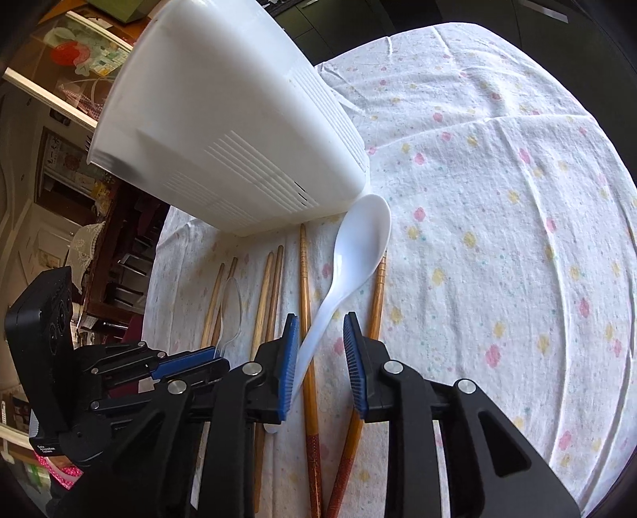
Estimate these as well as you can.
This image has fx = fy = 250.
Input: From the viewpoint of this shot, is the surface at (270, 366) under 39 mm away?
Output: no
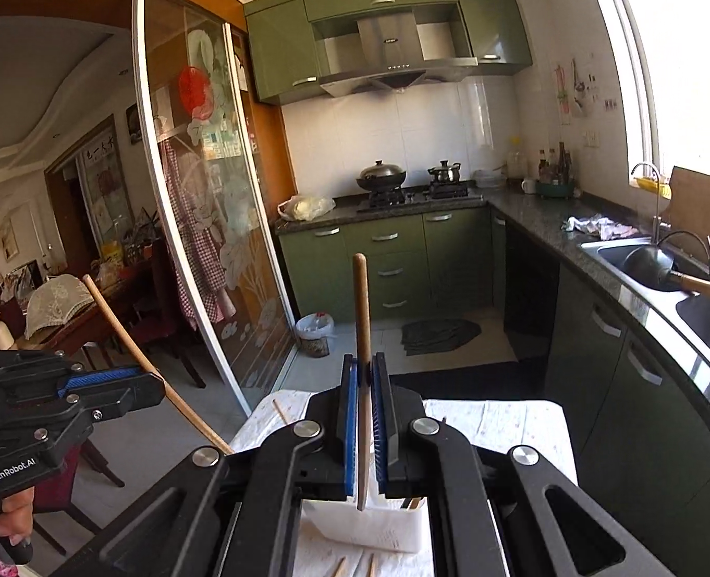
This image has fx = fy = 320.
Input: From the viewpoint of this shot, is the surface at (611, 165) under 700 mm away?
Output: no
